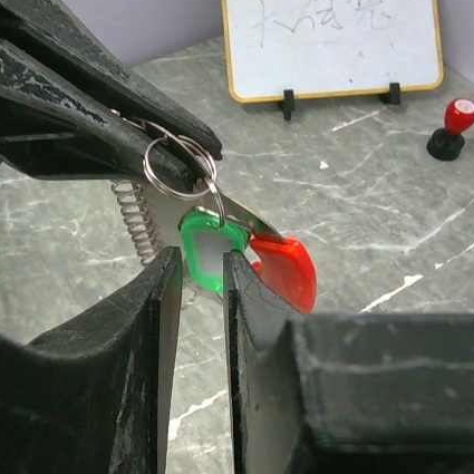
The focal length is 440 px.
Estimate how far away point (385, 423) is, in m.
0.03
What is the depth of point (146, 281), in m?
0.11
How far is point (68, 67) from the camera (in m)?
0.13
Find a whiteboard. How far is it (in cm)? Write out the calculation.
Pixel: (336, 21)
Edges: (224, 29), (437, 13)
Size in the image = sqrt((437 - 224)^2 + (29 - 13)^2) = 214 px
Actual size: about 30.0 cm
Distance = focal length * actual size / size in the image = 440 * 30.0 / 214 = 61.7 cm
